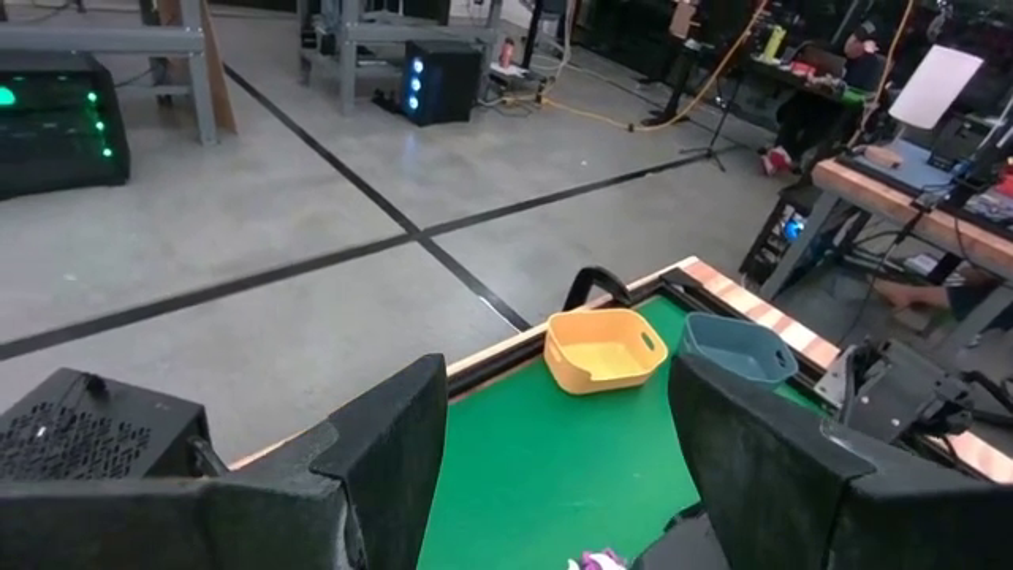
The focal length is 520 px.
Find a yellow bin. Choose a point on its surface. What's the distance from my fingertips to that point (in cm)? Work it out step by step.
Where the fingertips would meet: pixel (559, 380), depth ~ 11.0 cm
Yellow bin: pixel (607, 350), depth ~ 74.7 cm
Ahead = object depth - fingertip depth = 74.7 - 11.0 = 63.7 cm
Right of the fingertips ~ 12.9 cm
Down from the fingertips ~ 6.9 cm
Straight-line distance = sqrt(ahead**2 + right**2 + down**2) = sqrt(63.7**2 + 12.9**2 + 6.9**2) = 65.4 cm
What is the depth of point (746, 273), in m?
3.109
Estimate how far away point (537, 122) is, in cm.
439.9
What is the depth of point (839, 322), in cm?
271.9
